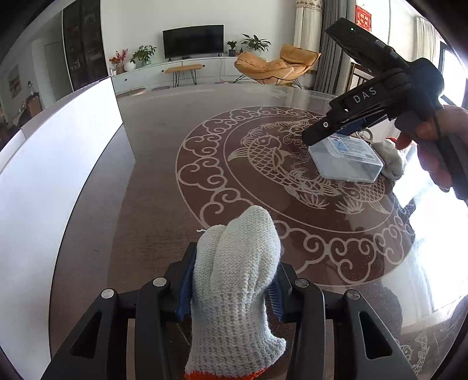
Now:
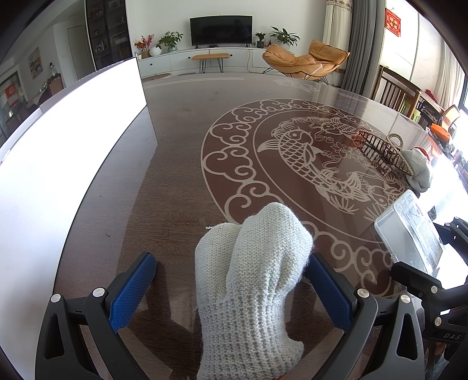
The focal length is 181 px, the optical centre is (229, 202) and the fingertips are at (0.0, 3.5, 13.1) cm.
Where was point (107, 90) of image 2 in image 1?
[85, 113]
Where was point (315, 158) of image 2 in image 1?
[284, 160]
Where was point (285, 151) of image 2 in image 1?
[254, 157]
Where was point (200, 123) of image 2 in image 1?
[174, 136]
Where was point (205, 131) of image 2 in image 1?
[179, 145]
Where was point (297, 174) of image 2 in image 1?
[266, 178]
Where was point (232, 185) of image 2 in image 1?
[206, 194]
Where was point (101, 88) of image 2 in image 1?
[80, 111]
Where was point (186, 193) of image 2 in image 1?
[164, 204]
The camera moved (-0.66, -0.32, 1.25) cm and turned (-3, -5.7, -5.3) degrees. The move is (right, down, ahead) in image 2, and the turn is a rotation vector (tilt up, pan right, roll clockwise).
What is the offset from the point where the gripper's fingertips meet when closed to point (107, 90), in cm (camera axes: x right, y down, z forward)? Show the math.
In image 1: (85, 113)
Lens distortion: too large to triangulate
Depth ≈ 15.5 cm
Right of the camera ≈ -15.3 cm
Down from the camera ≈ -14.1 cm
Offset = (right, down, depth) - fingertips = (-15.3, -14.1, 15.5) - (0.0, 3.5, 13.1) = (-15.3, -17.6, 2.4) cm
Between the fingers? no
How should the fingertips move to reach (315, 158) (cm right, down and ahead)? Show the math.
In image 1: (284, 160)
Lens distortion: too large to triangulate
Depth ≈ 17.9 cm
Right of the camera ≈ 9.6 cm
Down from the camera ≈ -4.9 cm
Offset = (right, down, depth) - fingertips = (9.6, -4.9, 17.9) - (0.0, 3.5, 13.1) = (9.6, -8.4, 4.8) cm
Between the fingers? no
